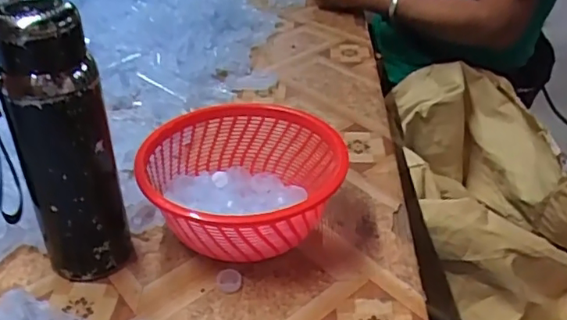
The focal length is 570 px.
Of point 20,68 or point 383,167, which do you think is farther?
point 383,167

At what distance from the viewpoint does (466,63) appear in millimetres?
989

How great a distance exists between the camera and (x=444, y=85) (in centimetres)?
97.9

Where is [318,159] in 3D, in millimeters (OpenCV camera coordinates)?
(33, -1, 552)

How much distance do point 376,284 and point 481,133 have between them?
598 millimetres

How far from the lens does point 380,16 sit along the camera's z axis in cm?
108.0

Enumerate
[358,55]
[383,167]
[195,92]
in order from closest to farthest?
[383,167]
[195,92]
[358,55]

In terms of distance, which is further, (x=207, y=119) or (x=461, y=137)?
(x=461, y=137)

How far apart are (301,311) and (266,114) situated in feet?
0.68

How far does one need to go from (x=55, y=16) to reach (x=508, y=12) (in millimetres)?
752

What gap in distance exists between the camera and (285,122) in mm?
570

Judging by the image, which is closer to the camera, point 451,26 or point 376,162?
point 376,162

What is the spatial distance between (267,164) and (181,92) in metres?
0.17

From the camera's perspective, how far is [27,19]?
1.209 ft

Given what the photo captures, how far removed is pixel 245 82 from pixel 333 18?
306mm

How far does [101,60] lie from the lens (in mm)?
736

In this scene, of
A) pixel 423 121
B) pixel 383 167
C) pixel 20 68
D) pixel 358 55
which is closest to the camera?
pixel 20 68

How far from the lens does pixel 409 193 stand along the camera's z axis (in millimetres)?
756

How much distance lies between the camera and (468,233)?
2.378 ft

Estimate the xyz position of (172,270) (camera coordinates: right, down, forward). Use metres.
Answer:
(-0.098, 0.097, 0.492)

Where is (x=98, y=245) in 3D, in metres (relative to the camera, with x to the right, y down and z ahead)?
(-0.155, 0.071, 0.462)

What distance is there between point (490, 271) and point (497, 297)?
0.119ft

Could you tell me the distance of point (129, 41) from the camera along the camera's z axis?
30.22 inches
